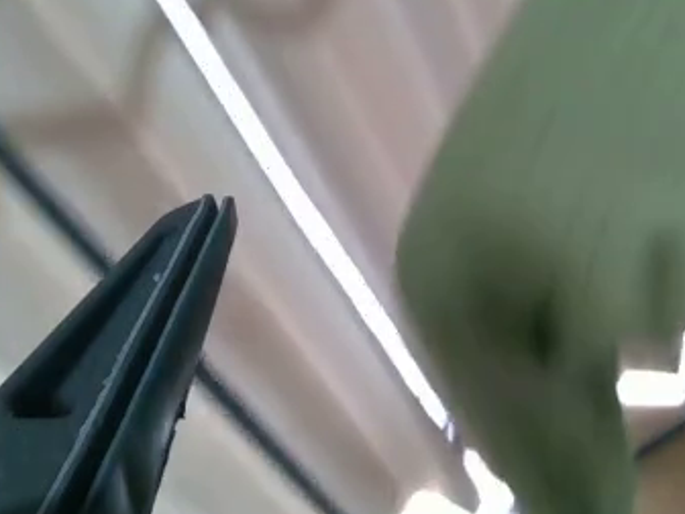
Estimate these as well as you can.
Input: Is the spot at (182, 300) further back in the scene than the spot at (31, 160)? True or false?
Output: False
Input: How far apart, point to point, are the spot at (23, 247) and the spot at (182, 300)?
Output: Roughly 72.8 centimetres.
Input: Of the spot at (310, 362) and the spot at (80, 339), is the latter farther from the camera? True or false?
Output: False
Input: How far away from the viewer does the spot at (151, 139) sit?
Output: Maybe 76.8 centimetres.
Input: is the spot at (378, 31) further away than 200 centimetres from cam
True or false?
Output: False
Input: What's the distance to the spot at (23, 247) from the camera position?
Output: The depth is 78.6 centimetres.
